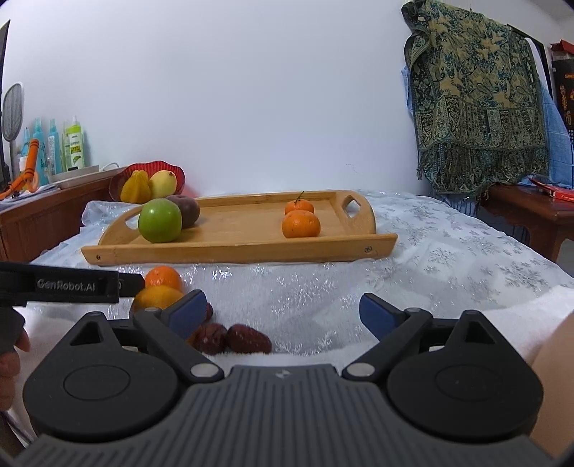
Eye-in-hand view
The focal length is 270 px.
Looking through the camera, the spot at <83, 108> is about 70.6 centimeters away.
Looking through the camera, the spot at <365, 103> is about 71.3 centimeters away.
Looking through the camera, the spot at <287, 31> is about 64.6 centimeters away.
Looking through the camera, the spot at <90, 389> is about 4.0 centimeters away.
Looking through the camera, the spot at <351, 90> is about 70.1 centimeters away.
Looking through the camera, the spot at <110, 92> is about 69.4 centimeters away.
